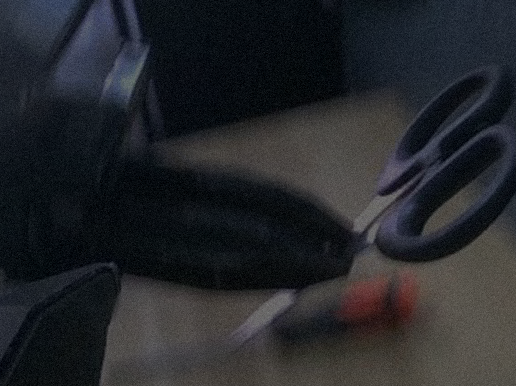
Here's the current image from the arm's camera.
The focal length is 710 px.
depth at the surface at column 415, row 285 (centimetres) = 44.5
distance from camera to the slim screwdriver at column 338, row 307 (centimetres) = 40.7
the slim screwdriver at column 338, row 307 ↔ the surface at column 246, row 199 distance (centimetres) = 20.6
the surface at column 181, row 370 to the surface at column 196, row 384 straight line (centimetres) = 1.6
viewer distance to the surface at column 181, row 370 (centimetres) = 41.3
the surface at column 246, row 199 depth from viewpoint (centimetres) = 21.8
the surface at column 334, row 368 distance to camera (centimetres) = 39.8
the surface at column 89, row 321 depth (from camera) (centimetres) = 9.3
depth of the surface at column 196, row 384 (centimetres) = 40.2
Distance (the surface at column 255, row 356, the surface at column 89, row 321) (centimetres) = 33.2
